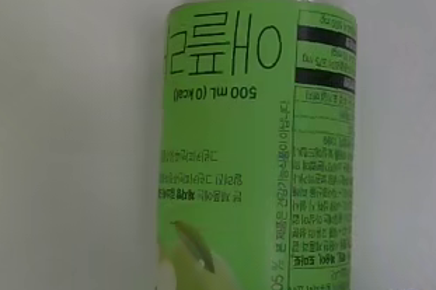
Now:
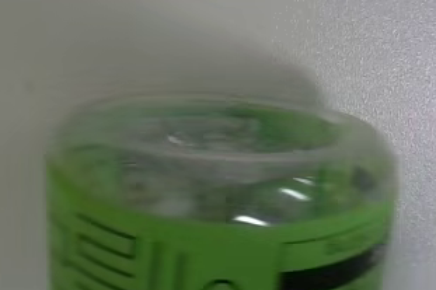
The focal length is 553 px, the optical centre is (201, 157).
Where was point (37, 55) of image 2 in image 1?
[142, 20]
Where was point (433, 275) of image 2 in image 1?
[399, 139]
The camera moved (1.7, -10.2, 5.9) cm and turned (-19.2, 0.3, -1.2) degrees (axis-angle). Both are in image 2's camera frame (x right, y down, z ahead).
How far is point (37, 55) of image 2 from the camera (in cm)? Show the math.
In image 1: (142, 20)
Lens distortion: small
Without the rotation = (142, 20) rotated by (19.2, -0.3, 1.2) degrees = (135, -205)
Disparity in y = -205 - 55 = -260 px
Pixels from centre = -205 - 157 = -362 px
Depth = (focal length * move down - pixels from centre * move ahead) / disparity = (553 * (-10.2) - (-362) * 5.9) / (-260) = (-5640.6 - (-2135.8)) / (-260) = -3504.8 / (-260) = 13.5 cm
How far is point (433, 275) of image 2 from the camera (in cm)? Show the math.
In image 1: (399, 139)
Lens distortion: small
Without the rotation = (399, 139) rotated by (19.2, -0.3, 1.2) degrees = (412, -51)
Disparity in y = -51 - 275 = -326 px
Pixels from centre = -51 - 157 = -208 px
Depth = (focal length * move down - pixels from centre * move ahead) / disparity = (553 * (-10.2) - (-208) * 5.9) / (-326) = (-5640.6 - (-1227.2)) / (-326) = -4413.4 / (-326) = 13.5 cm
